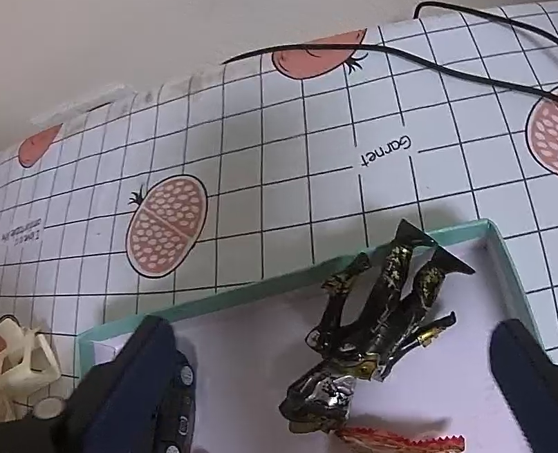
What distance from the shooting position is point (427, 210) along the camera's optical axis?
0.680 feet

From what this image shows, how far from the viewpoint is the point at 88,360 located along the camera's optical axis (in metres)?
0.22

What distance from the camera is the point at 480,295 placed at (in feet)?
0.59

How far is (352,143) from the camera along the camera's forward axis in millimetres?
239

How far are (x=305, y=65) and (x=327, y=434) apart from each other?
22.5cm

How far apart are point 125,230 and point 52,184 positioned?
4.57 inches

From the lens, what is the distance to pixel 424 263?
168 millimetres

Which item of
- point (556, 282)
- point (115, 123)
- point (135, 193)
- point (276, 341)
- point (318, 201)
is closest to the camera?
point (556, 282)

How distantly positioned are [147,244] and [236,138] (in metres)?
0.09

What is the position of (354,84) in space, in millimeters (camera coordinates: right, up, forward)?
(46, 89, 253)

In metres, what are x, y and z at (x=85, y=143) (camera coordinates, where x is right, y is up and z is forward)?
(-0.170, 0.069, 0.339)

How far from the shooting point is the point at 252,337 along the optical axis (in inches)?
8.48

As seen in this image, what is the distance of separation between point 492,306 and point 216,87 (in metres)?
0.23

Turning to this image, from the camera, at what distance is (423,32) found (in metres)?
0.25

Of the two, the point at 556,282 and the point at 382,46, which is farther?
the point at 382,46

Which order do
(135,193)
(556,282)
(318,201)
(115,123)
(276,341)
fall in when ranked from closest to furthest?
(556,282), (276,341), (318,201), (135,193), (115,123)

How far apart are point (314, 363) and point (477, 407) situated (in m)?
0.08

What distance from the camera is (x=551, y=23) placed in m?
0.21

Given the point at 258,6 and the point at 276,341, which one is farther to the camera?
the point at 258,6

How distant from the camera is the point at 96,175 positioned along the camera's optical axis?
0.32 metres

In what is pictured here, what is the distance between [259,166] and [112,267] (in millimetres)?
123

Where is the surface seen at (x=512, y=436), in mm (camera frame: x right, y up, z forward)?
(99, -95, 151)

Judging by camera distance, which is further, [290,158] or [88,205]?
[88,205]
